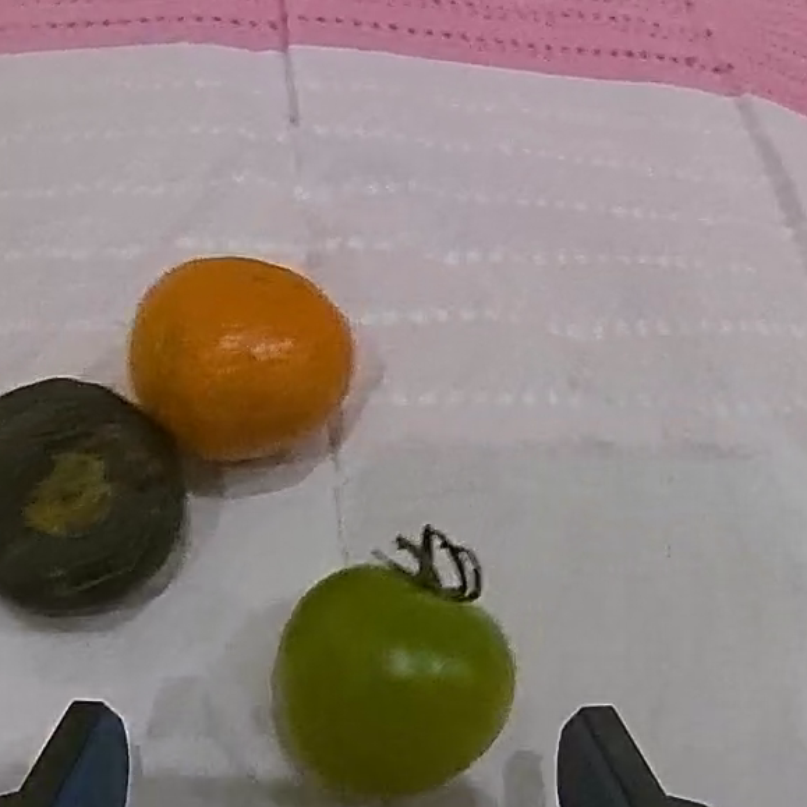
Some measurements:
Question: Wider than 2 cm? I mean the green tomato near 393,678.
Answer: Yes.

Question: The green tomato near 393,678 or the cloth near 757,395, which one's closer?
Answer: green tomato

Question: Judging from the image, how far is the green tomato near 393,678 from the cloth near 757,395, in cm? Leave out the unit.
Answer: 12.1

